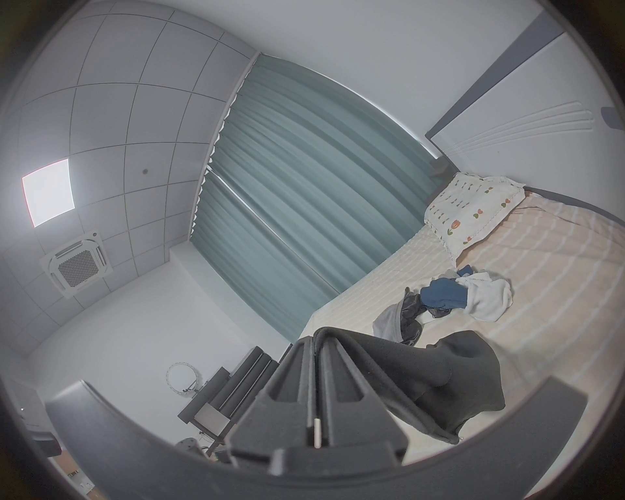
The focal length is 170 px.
closest to cam between the point at 412,207 and the point at 205,198? Answer in a sentence.

Of the point at 205,198 and the point at 412,207, the one nearer the lens is the point at 412,207.

depth of the point at 461,231
(Unit: m) Answer in a sentence.

From the lens, the point at 461,231 is about 0.55 m away.

Which has the larger distance to the camera, the point at 210,162 or the point at 344,307? Answer in a sentence.

Between the point at 210,162 and the point at 344,307, the object deeper in the scene is the point at 210,162.

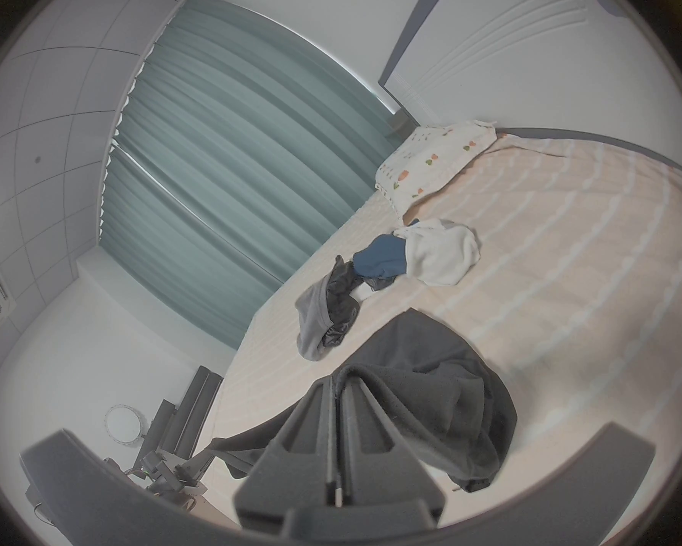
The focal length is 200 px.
closest to cam between the point at 258,168 and the point at 245,239? Answer in a sentence.

Of the point at 245,239 and the point at 258,168, the one nearer the lens is the point at 258,168.

depth of the point at 379,130
(Unit: m) Answer in a sentence.

From the lens, the point at 379,130 is about 1.21 m away.

Which has the larger distance to the camera, the point at 282,127 or the point at 273,218? Answer in a sentence.

Between the point at 282,127 and the point at 273,218, the object deeper in the scene is the point at 273,218.

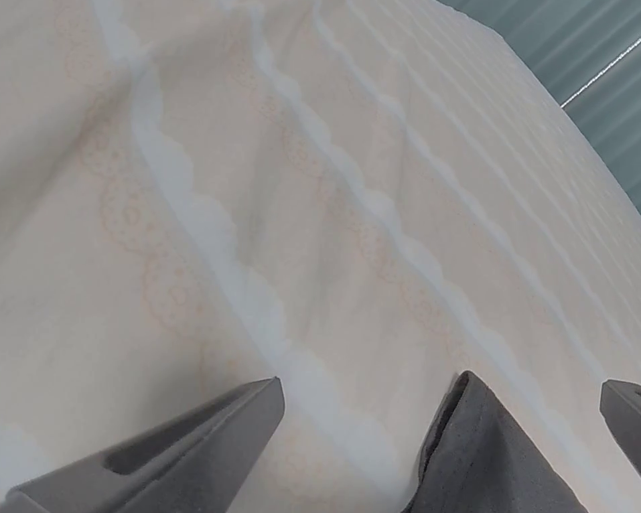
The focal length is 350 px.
closest to cam between the point at 412,5 and the point at 572,130? Answer in a sentence.

Of the point at 572,130 and the point at 412,5, the one nearer the lens is the point at 412,5.

depth of the point at 233,7
(Unit: m) Answer in a sentence.

From the lens, the point at 233,7 is about 0.17 m away.

Which has the larger distance to the camera, the point at 183,376 or the point at 355,337? Answer in a sentence.

Between the point at 183,376 and the point at 355,337, the object deeper in the scene is the point at 355,337.

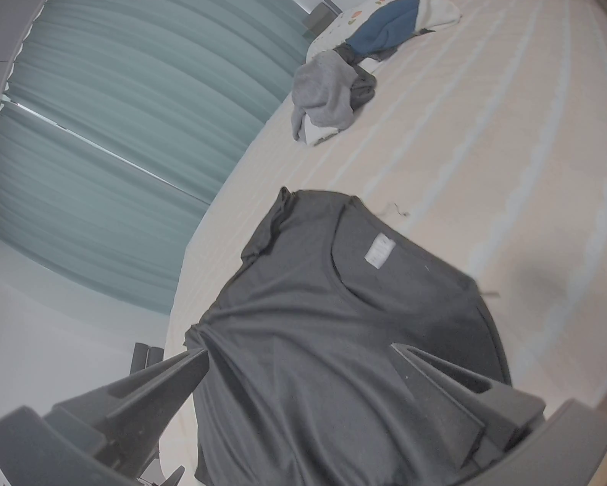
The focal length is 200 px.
closest to cam between the point at 156,186 and the point at 294,244? Answer in a sentence.

Of the point at 294,244 and the point at 156,186, the one nearer the lens is the point at 294,244.

depth of the point at 142,242
(Unit: m) Answer in a sentence.

From the lens, the point at 142,242 is about 1.48 m away.

Which has the larger distance to the camera, the point at 181,225 or the point at 163,88? Answer in a sentence.

Between the point at 181,225 and the point at 163,88, the object deeper in the scene is the point at 181,225.

